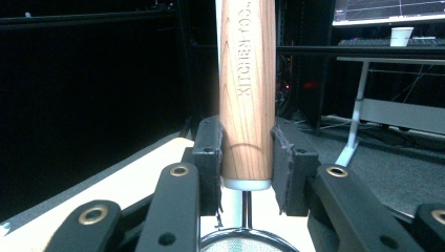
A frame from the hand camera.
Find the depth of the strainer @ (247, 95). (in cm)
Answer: About 9.4cm.
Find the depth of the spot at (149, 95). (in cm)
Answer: About 141.6cm.
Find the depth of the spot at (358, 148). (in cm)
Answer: About 159.4cm.
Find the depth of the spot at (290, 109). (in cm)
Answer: About 212.2cm.
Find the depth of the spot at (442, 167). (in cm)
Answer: About 134.5cm.
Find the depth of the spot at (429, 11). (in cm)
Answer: About 107.6cm.
